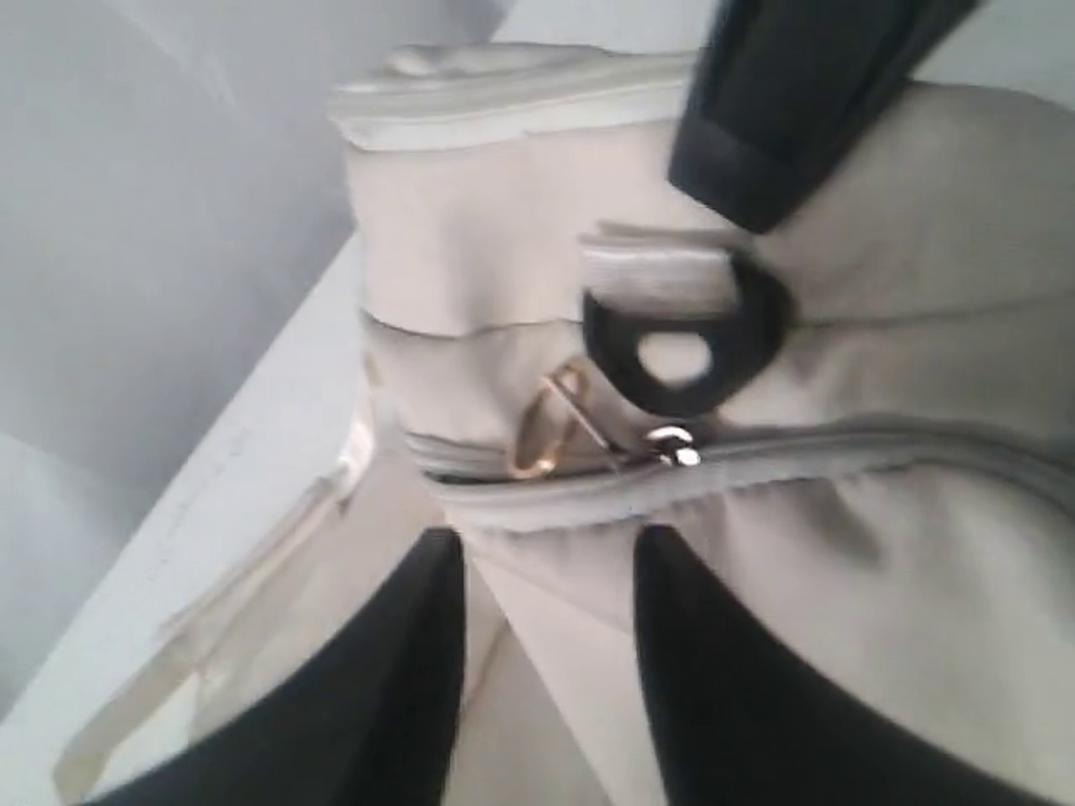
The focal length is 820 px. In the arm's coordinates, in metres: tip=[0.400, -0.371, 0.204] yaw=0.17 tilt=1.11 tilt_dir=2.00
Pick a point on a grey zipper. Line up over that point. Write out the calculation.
Grey zipper: at (744, 460)
Where the gripper would land: (634, 663)
Error right in the image ≈ 0.025 m
Error up in the image ≈ 0.033 m
Image right, in the arm's axes = (cos(yaw), sin(yaw)) = (cos(0.17), sin(0.17)) = (0.986, 0.169)
Image up, in the arm's axes = (-sin(yaw), cos(yaw)) = (-0.169, 0.986)
Move = error right · image right + error up · image up = 0.025 · (0.986, 0.169) + 0.033 · (-0.169, 0.986) = (0.019, 0.037) m
New position = tip + move = (0.400, -0.371) + (0.019, 0.037) = (0.419, -0.334) m
Length of the move = √(0.019² + 0.037²) = 0.042 m
Lined up before the move (within 0.02 m)? 0.042 ≥ 0.02, so no
